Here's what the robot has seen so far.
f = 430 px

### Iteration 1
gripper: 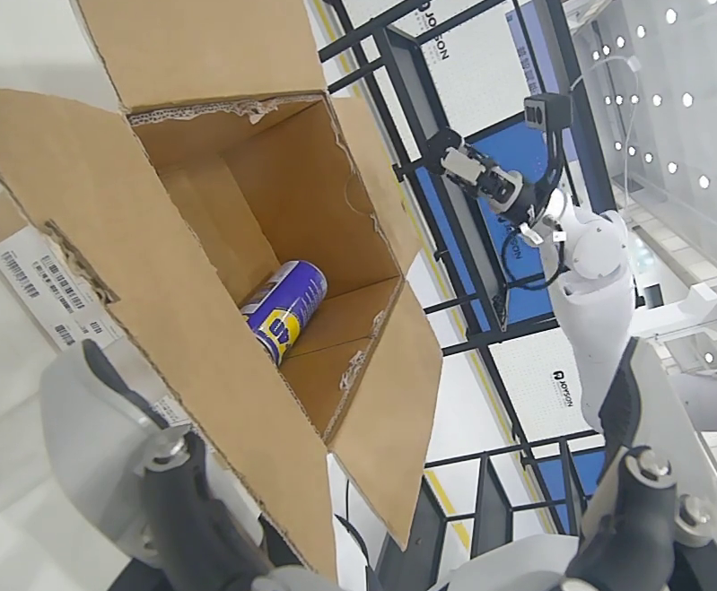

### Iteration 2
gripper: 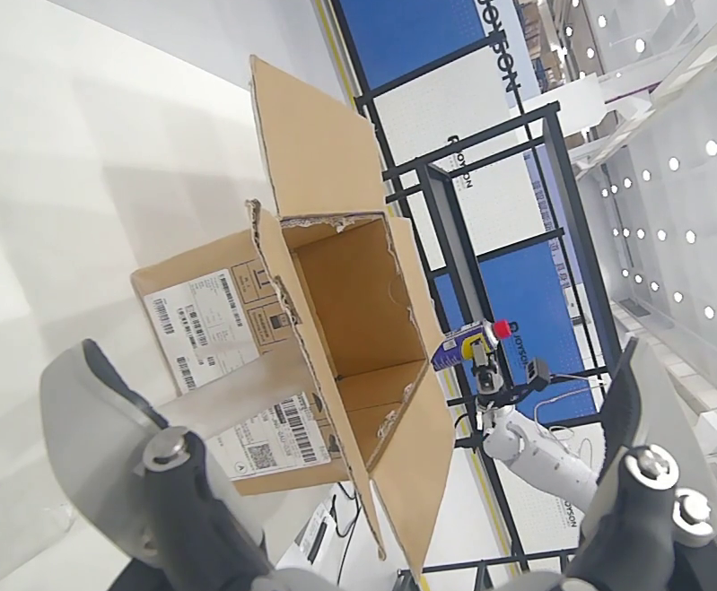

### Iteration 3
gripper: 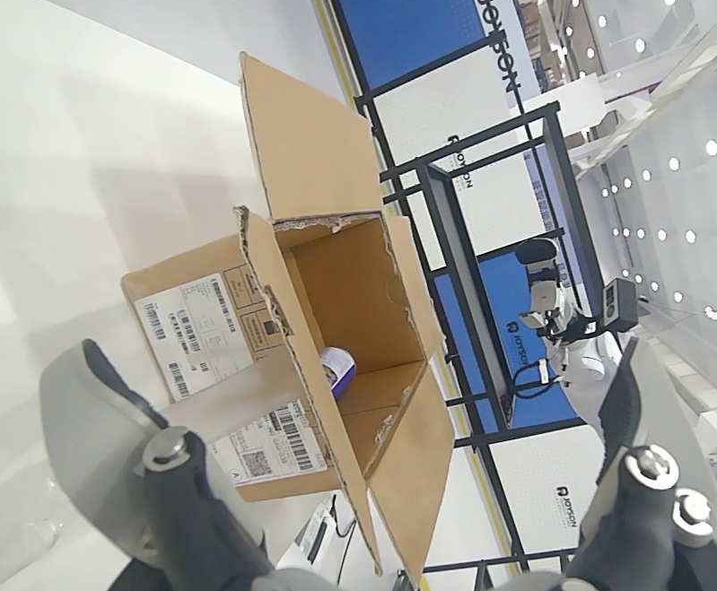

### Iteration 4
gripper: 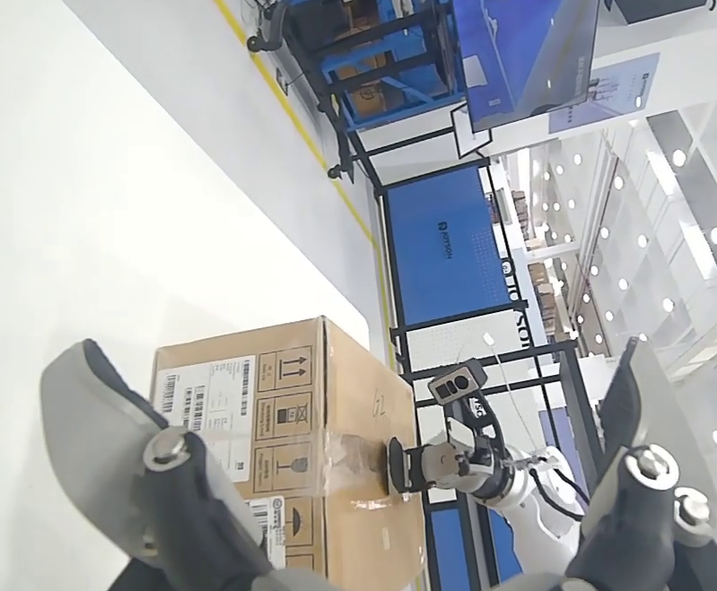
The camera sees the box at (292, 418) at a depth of 33.0 cm.
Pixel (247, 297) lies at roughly 56.8 cm from the camera.
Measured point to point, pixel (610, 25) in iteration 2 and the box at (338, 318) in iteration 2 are 605.6 cm apart.
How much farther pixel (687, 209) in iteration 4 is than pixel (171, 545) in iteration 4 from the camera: 413.2 cm.
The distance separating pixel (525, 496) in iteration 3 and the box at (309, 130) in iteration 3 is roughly 371.2 cm.
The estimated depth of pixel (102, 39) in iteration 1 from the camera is 22.5 cm.
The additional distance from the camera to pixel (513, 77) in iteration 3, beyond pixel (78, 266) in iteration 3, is 258.9 cm.
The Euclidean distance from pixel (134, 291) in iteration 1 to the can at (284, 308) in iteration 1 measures 29.8 cm.
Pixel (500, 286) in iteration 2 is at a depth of 323.3 cm.
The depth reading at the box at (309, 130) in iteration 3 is 42.1 cm.
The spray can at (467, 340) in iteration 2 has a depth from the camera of 78.0 cm.
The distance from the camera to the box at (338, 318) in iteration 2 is 67.7 cm.
